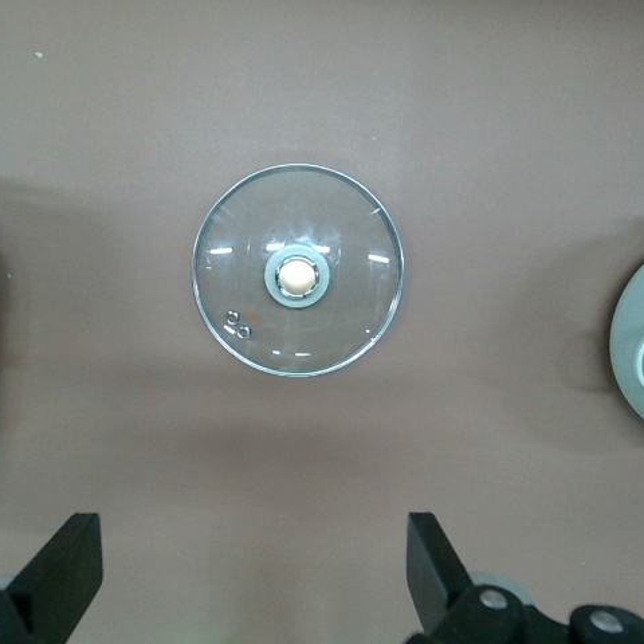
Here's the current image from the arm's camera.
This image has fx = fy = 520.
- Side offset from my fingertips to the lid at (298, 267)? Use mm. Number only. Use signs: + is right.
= 20
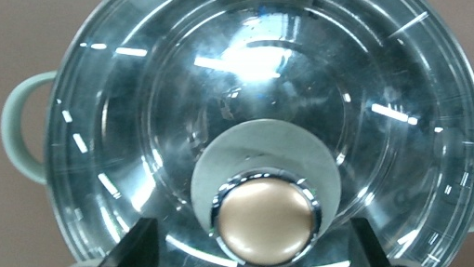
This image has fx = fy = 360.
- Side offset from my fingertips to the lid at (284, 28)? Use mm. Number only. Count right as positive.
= 15
